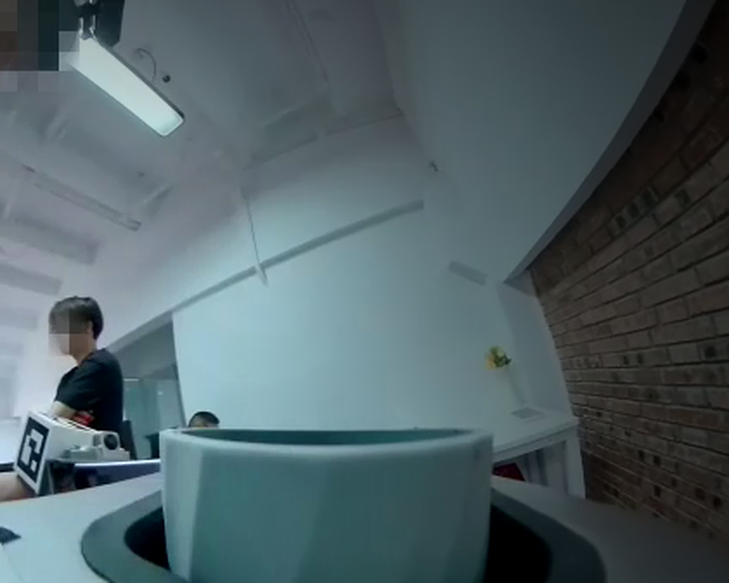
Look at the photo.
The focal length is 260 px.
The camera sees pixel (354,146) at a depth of 2.0m.
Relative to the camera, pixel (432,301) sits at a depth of 1.6m.
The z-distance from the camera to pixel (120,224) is 2.2m.
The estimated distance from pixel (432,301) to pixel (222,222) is 1.8m.
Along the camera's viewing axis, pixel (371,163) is 1.9m out.
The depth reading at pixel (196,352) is 1.8m.
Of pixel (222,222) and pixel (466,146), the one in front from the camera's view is pixel (466,146).
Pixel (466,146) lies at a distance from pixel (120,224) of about 3.3m.
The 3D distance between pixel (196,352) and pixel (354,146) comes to 2.1m.
